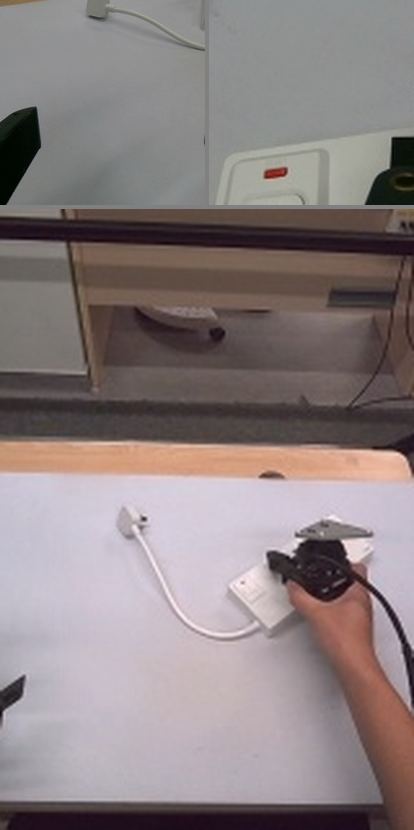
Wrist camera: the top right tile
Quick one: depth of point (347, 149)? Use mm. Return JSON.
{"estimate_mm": 122}
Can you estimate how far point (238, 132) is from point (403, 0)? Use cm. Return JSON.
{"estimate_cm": 9.5}
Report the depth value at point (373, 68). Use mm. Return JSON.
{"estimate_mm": 169}
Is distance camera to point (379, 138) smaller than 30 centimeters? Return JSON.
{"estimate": true}
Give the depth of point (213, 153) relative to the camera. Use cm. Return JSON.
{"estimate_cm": 16.8}
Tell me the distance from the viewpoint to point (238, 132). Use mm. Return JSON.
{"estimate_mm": 171}
